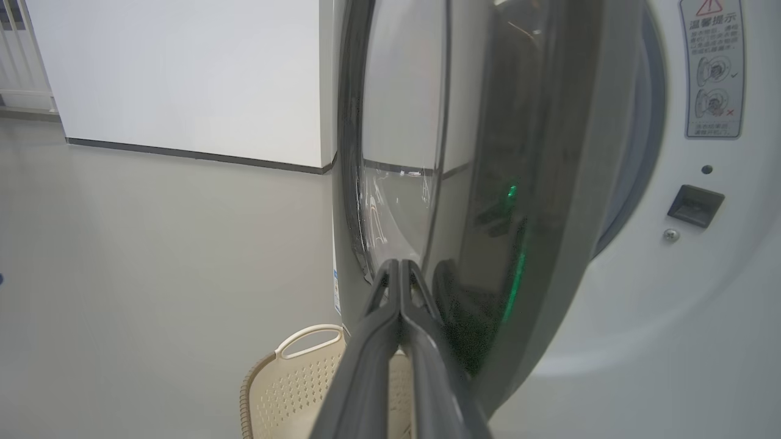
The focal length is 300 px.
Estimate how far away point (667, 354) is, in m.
0.162
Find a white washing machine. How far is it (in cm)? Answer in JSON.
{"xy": [671, 305], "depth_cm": 16.5}
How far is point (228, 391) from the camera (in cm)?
47.9
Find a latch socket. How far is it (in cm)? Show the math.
Position in the image: (694, 206)
Edges: (689, 223), (702, 188)
Span in pixels = √((702 − 689)² + (223 − 188)²) = 37 px
Real span ≈ 1.9 cm
Distance = focal length × real span / span in pixels = 300 × 1.9 / 37 = 15.4 cm
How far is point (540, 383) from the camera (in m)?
0.234
